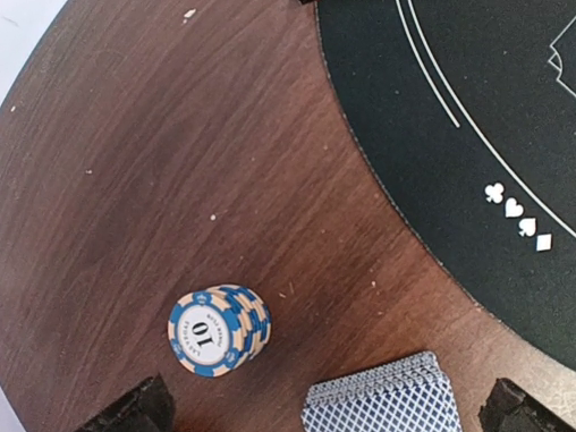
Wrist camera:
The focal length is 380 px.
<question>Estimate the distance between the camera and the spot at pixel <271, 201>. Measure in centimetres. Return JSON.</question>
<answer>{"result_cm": 19.2}</answer>
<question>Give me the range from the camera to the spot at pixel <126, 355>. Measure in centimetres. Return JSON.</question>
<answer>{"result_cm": 21.5}</answer>
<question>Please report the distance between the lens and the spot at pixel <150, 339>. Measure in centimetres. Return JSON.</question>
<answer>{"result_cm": 20.9}</answer>
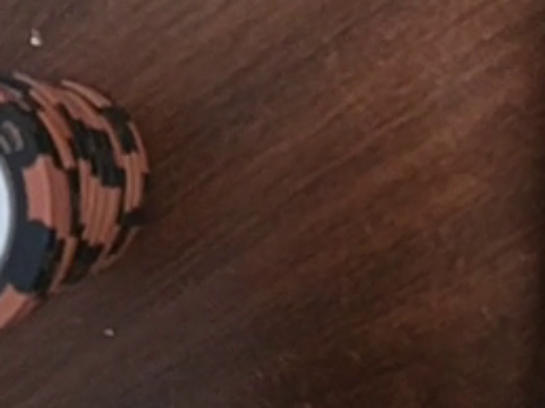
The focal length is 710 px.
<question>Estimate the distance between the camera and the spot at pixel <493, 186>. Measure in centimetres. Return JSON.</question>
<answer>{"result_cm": 12.3}</answer>
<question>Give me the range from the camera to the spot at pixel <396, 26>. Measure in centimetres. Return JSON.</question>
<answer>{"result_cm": 12.6}</answer>
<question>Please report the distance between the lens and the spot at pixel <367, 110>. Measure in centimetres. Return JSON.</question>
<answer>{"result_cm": 12.8}</answer>
